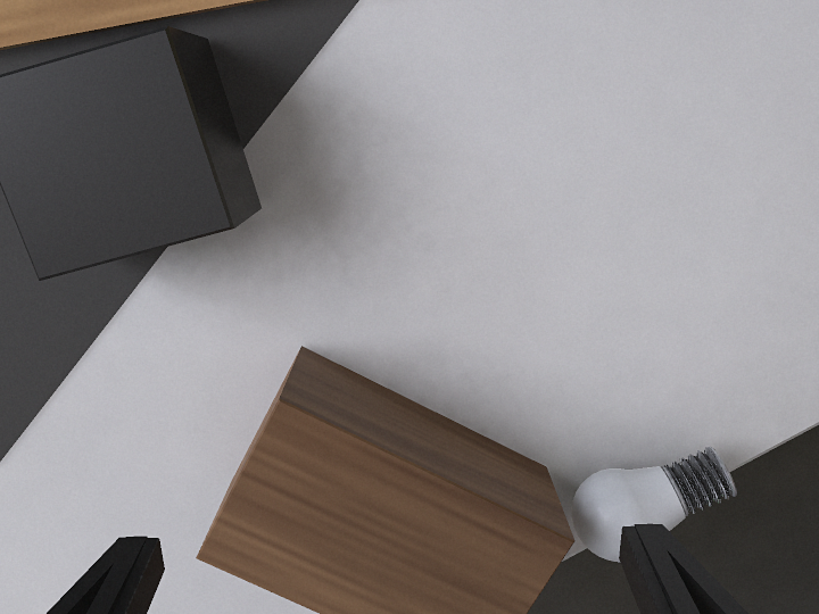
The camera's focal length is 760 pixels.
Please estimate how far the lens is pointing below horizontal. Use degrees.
75
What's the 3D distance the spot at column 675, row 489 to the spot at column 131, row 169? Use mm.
126
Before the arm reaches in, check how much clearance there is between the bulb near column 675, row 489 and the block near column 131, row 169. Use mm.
92
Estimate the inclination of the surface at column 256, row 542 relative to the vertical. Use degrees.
90
